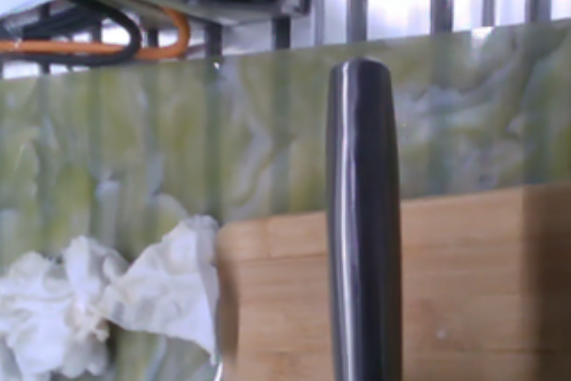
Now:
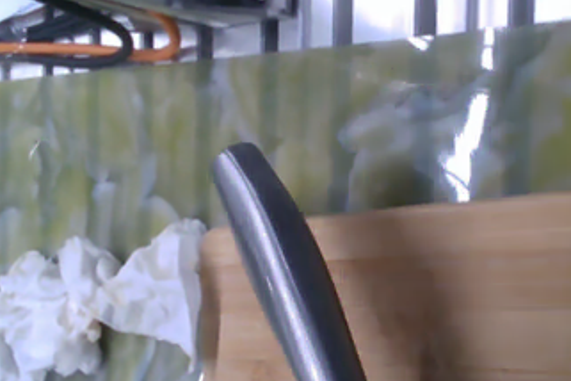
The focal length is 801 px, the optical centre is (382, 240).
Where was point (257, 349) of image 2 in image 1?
[279, 341]
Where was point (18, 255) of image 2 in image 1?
[16, 257]
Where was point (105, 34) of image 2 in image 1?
[107, 32]
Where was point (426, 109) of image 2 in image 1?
[444, 103]
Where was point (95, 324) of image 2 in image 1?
[103, 324]
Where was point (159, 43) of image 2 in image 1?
[165, 41]
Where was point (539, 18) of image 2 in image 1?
[556, 15]
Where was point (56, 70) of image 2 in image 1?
[53, 68]
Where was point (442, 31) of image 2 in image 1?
[458, 27]
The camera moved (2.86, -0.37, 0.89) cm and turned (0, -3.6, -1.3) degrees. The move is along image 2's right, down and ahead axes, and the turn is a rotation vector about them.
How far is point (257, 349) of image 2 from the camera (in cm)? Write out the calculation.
In image 1: (279, 341)
Lens distortion: small
Without the rotation = (279, 341) rotated by (0, 3.6, 1.3) degrees = (328, 339)
Parallax in x = 328 − 257 = 71 px
Pixels from centre = 328 − 382 = -54 px
Depth = (focal length × move right − pixels from centre × move ahead) / parallax = (801 × 2.86 − (-54) × 0.89) / 71 = (2290.86 − (-48.06)) / 71 = 2338.92 / 71 = 32.9 cm
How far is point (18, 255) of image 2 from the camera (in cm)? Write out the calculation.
In image 1: (16, 257)
Lens distortion: small
Without the rotation = (16, 257) rotated by (0, 3.6, 1.3) degrees = (75, 249)
Parallax in x = 75 − 18 = 57 px
Pixels from centre = 75 − 382 = -307 px
Depth = (focal length × move right − pixels from centre × move ahead) / parallax = (801 × 2.86 − (-307) × 0.89) / 57 = (2290.86 − (-273.23)) / 57 = 2564.09 / 57 = 45.0 cm
